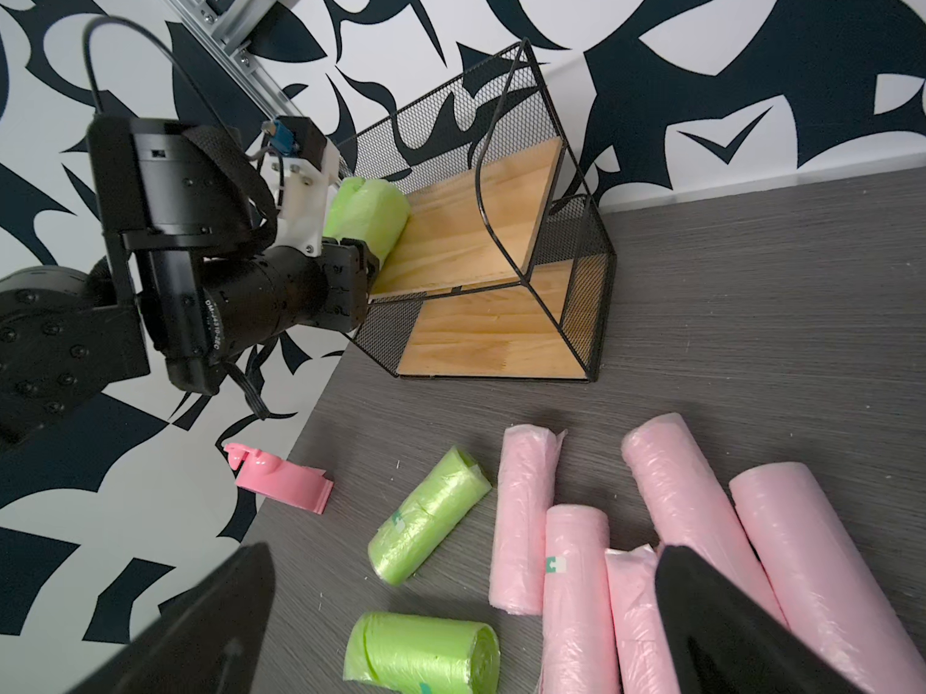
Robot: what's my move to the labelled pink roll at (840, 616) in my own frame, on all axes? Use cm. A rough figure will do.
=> Along the gripper's own axes, the labelled pink roll at (840, 616) is offset from the fingertips by 20 centimeters right, 14 centimeters down and 7 centimeters forward.
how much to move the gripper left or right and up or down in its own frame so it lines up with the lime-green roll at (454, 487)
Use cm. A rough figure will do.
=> To center the lime-green roll at (454, 487) on the tool axis, the gripper moves 2 centimeters left and 22 centimeters down.
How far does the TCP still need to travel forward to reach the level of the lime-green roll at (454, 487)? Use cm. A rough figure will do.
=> The axial distance from the jaws to the lime-green roll at (454, 487) is 23 centimeters.
